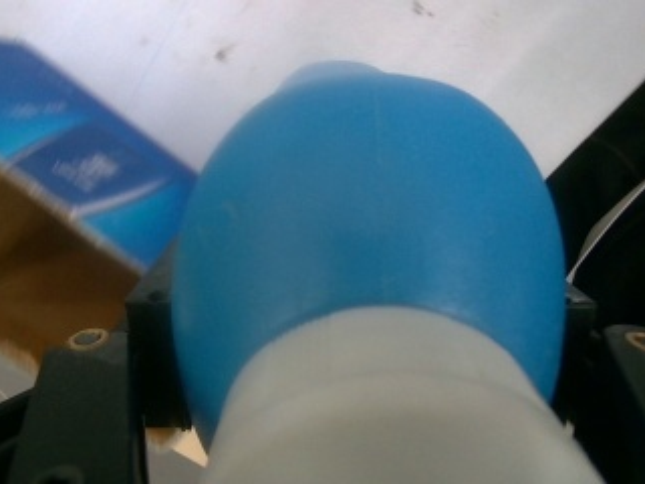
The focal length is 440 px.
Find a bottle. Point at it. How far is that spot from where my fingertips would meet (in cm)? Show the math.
Where the fingertips would meet: pixel (331, 271), depth ≈ 11.4 cm
Bottle: pixel (369, 283), depth ≈ 7.2 cm
Forward = object depth - fingertip depth = 7.2 - 11.4 = -4.2 cm
Right of the fingertips ≈ 0.3 cm
Down from the fingertips ≈ -0.1 cm
Distance = √(forward² + right² + down²) = √((-4.2)² + 0.3² + (-0.1)²) = 4.2 cm
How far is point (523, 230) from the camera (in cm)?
7.9
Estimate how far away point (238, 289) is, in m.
0.079
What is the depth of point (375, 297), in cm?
7.2
